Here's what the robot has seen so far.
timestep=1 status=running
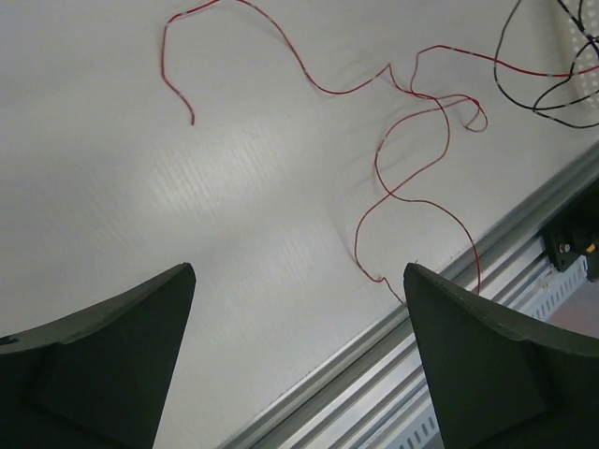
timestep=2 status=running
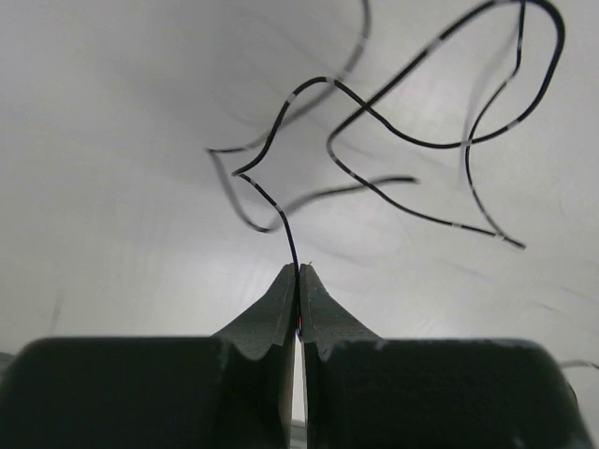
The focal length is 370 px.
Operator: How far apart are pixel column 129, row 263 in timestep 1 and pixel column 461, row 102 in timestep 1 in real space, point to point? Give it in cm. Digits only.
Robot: 35.8
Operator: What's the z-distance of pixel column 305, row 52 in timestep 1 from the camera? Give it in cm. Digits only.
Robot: 30.0
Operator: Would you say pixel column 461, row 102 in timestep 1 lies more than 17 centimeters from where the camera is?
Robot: yes
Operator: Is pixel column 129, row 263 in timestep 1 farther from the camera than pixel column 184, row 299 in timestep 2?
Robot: yes
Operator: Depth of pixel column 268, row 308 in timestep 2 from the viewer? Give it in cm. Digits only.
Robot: 9.5
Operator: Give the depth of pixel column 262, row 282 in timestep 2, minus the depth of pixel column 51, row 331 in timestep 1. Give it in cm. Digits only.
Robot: 11.0
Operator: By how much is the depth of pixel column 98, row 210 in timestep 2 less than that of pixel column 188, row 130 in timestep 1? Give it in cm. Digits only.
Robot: 9.9
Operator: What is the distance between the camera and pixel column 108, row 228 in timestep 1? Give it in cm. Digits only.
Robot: 25.5
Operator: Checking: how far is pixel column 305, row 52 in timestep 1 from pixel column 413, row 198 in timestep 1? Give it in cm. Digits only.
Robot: 17.2
